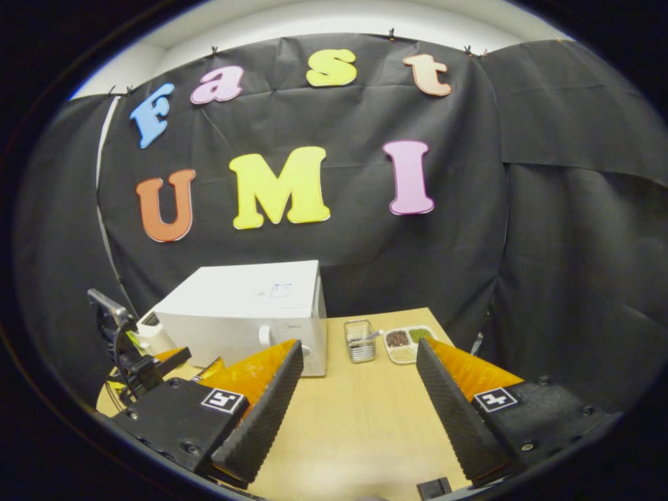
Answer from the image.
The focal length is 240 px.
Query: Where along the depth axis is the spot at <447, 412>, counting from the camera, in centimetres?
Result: Around 7.0 centimetres.
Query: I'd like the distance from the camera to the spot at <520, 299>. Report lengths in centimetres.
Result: It's 68.6 centimetres away.
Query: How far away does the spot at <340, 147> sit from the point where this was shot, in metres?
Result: I'd estimate 0.731 metres.
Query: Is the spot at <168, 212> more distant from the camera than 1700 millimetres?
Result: no
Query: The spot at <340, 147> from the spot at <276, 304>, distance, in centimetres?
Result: Close to 61.4 centimetres.
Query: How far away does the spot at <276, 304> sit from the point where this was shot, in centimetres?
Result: Roughly 47.8 centimetres.
